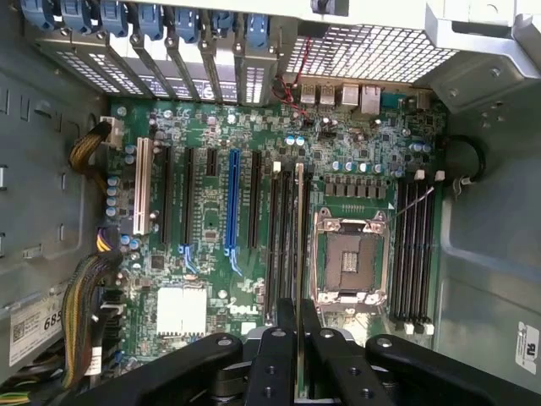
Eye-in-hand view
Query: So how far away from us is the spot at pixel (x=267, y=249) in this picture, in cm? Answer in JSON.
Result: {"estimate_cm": 31.6}
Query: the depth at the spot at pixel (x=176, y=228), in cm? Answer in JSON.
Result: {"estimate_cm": 31.0}
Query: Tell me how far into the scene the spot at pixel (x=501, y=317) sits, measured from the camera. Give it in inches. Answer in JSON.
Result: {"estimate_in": 9.7}
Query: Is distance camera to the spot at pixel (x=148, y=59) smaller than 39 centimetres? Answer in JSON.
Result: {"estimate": true}
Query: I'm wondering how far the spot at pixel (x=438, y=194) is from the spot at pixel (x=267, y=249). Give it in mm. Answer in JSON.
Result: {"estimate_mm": 177}
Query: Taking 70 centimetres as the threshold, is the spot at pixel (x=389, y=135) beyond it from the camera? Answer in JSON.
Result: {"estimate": false}
